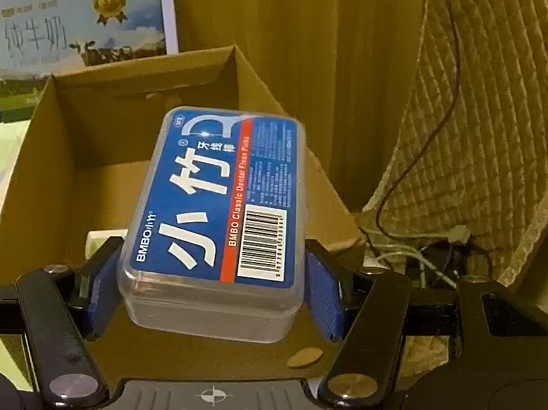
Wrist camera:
(1) quick one: does the cardboard box located at <42, 26> move right or left to get to the quilted chair cover located at <540, 55>?
Solution: Right
(2) which direction does the quilted chair cover located at <540, 55> need to be dragged to reach the blue label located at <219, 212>, right or left?
Solution: Left
(3) If the cardboard box located at <42, 26> were pushed to the blue label, would it move closer to the viewer or farther from the viewer?
Solution: Closer
(4) Would a finger opening of 8.8cm be wide enough for the blue label? True or false?
Solution: True
